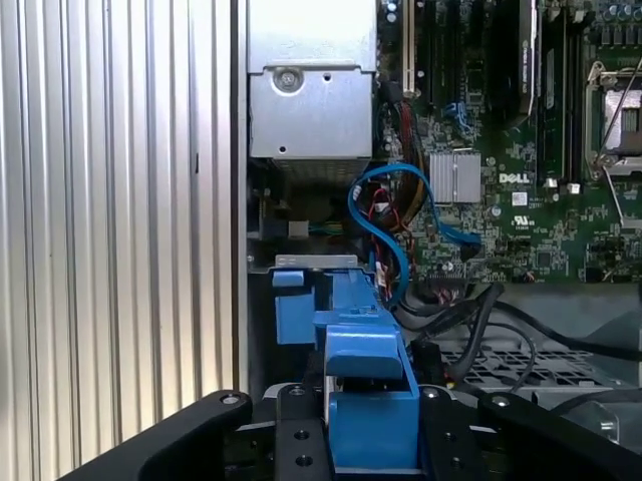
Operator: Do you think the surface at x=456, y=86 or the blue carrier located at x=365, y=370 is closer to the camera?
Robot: The blue carrier located at x=365, y=370 is closest.
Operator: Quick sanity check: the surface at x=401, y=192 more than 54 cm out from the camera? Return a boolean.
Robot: false
